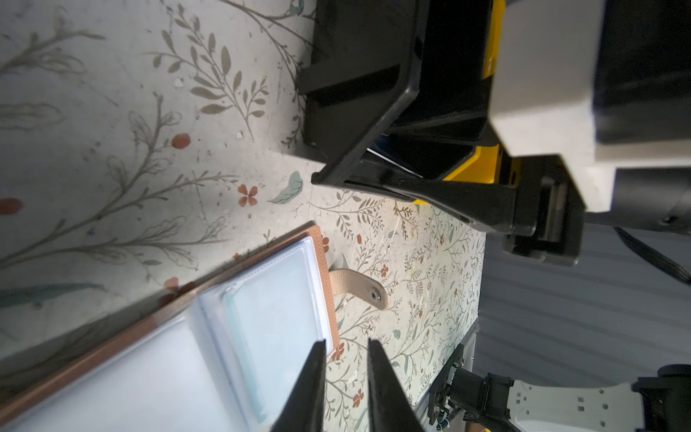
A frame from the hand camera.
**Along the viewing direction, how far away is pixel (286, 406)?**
Approximately 7 cm.

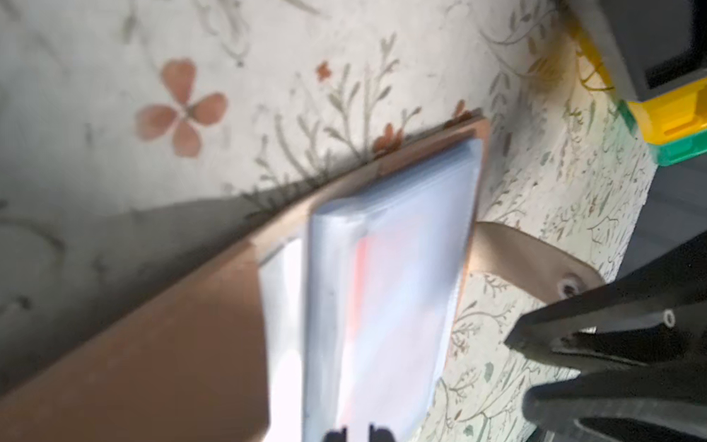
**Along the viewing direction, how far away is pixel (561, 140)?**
Approximately 24 cm.

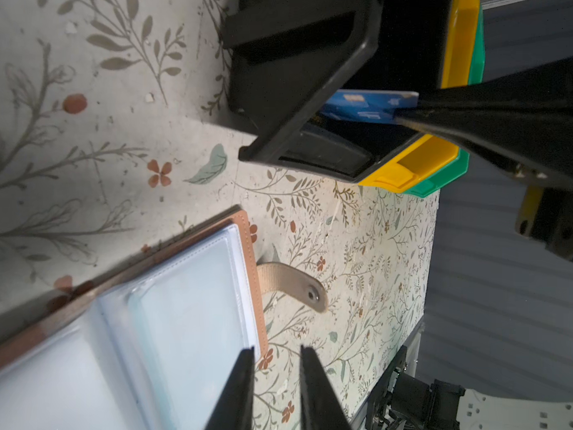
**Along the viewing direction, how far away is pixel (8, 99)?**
Approximately 8 cm.

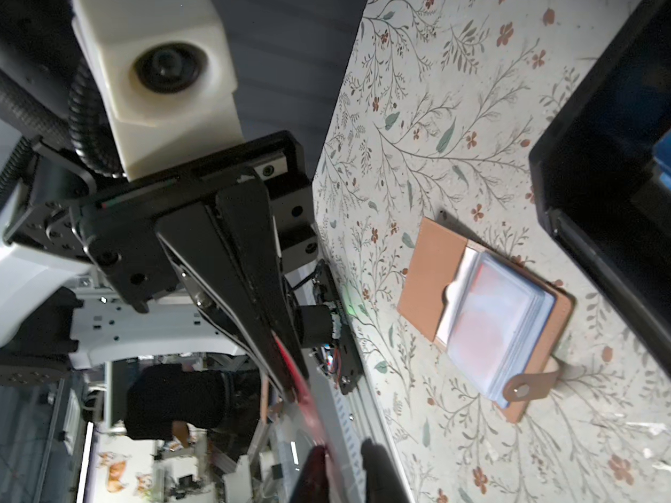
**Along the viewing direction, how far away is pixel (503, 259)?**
Approximately 28 cm.

